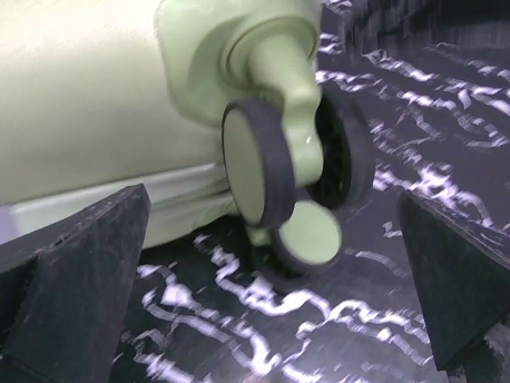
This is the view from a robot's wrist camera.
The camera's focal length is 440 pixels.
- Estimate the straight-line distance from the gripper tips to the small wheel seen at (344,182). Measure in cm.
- 4.5 cm.
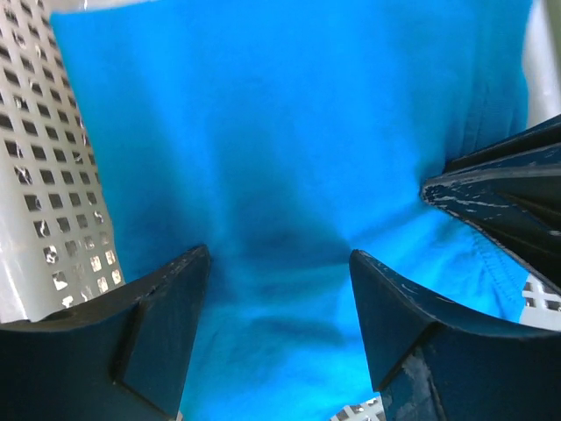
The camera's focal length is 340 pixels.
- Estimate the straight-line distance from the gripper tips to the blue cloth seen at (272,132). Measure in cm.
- 5.4 cm.
